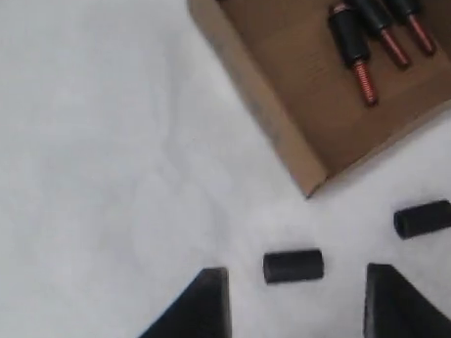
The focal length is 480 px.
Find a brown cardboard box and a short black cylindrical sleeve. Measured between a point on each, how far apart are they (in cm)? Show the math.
Brown cardboard box: pixel (256, 75), depth ≈ 24.3 cm
Short black cylindrical sleeve: pixel (293, 267), depth ≈ 26.3 cm
Gap in the image plane ≈ 10.2 cm
Depth gap = 26.3 - 24.3 = 2.0 cm
Straight-line distance = √(gap in the image plane² + depth gap²) = √(10.2² + 2.0²) = 10.4 cm
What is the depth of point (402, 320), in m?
0.09
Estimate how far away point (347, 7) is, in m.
0.31
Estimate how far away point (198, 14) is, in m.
0.28
